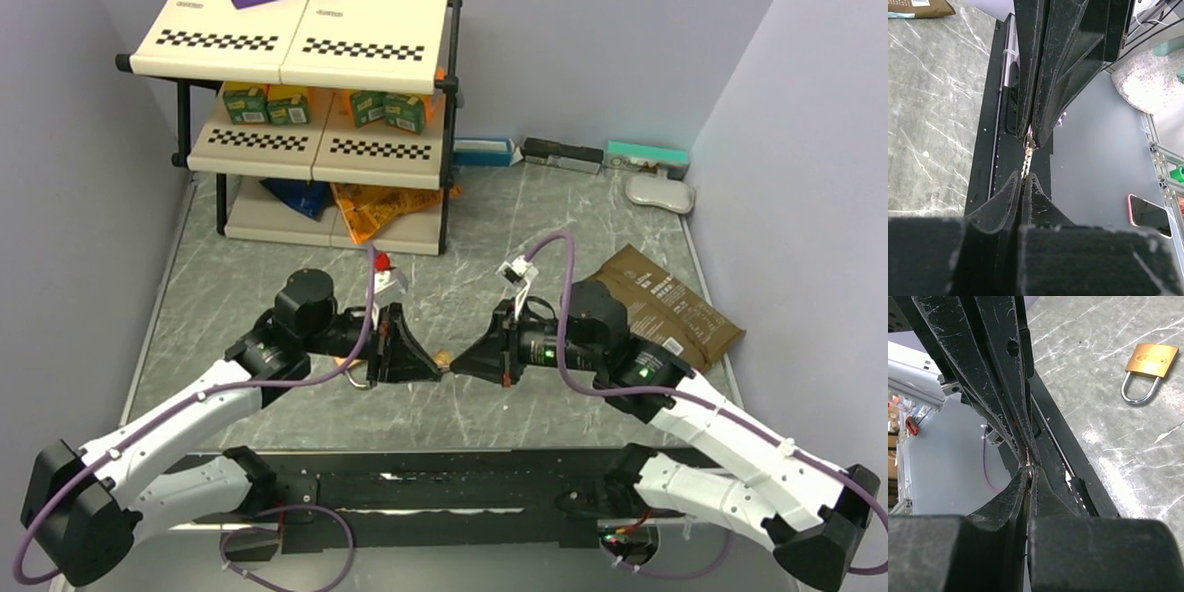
What's the distance from my viewpoint to the larger padlock located at (1150, 368)?
Approximately 37.4 cm.

Say which is nearer to the lens: the point at (1128, 416) or the point at (1033, 331).
The point at (1128, 416), it seems.

How far is the point at (1170, 407) from where the picture was taken?
Maybe 35.4 cm.

From where this photo was taken, how far away is the point at (968, 425)?
Roughly 66.6 cm.

Looking at this photo, would you say the point at (1149, 370) is nearer to the camera than the point at (1075, 396)? Yes or no?
Yes

Give me the direct distance from the larger padlock located at (1150, 368) to the point at (1033, 331).
~34.3 cm

The point at (968, 425) and the point at (1075, 396): distance?
32.9 cm or so.

